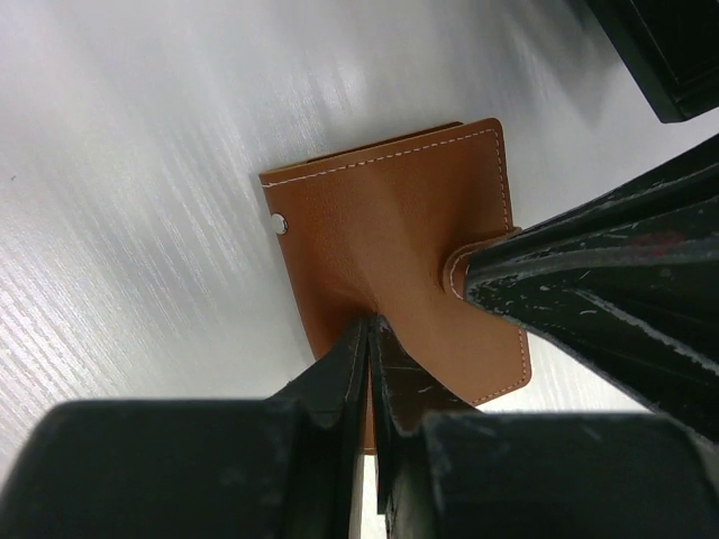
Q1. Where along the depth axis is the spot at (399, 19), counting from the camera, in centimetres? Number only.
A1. 13.9

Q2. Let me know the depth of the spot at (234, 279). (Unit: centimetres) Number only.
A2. 14.2

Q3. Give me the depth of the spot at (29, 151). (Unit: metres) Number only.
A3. 0.115

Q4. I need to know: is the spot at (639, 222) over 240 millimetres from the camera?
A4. no

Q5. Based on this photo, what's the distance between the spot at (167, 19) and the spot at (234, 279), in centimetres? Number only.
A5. 7.6

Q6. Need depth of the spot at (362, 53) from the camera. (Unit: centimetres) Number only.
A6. 13.7

